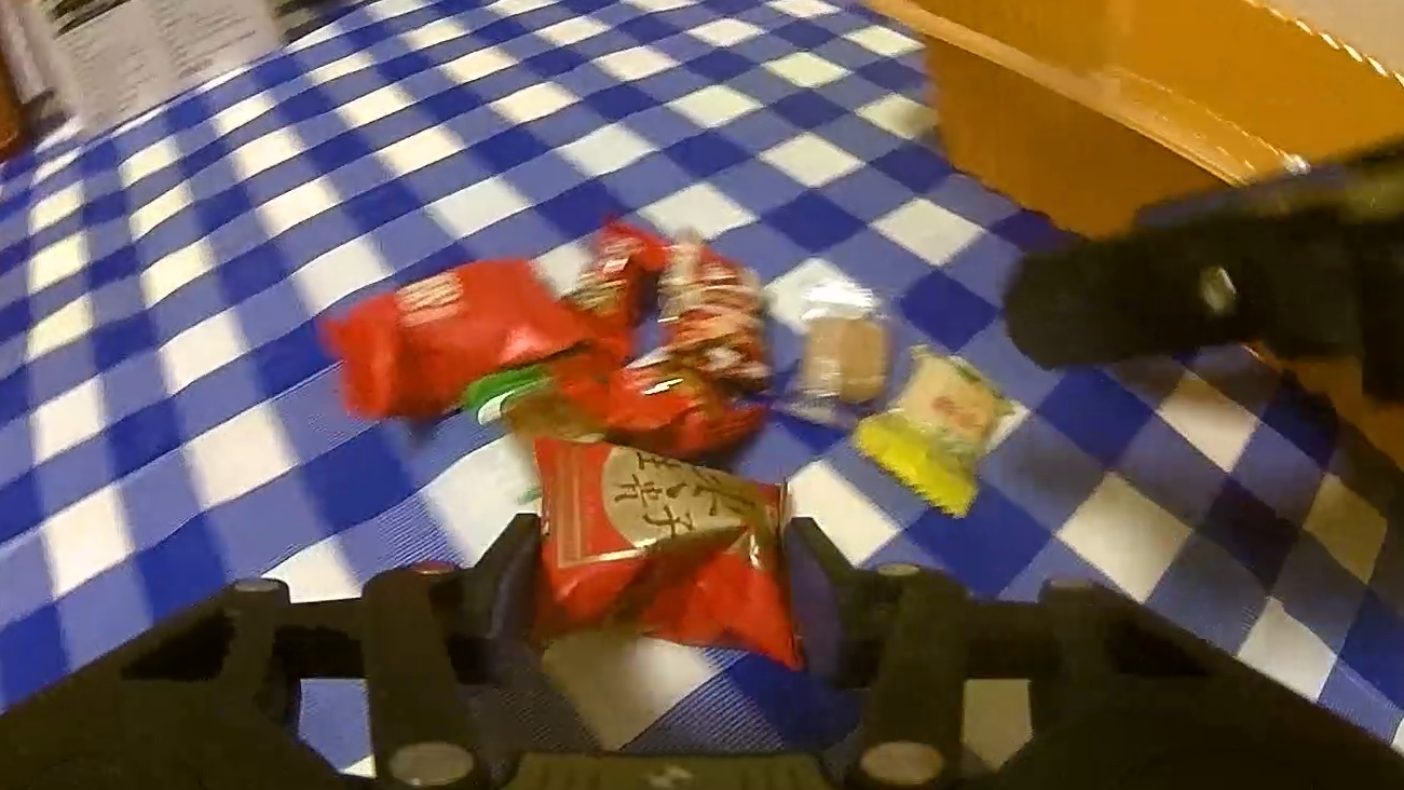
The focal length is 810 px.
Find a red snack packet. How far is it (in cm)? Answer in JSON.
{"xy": [667, 548], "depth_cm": 13.6}
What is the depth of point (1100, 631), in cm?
7.7
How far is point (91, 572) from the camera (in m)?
0.175
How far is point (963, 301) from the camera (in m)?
0.236
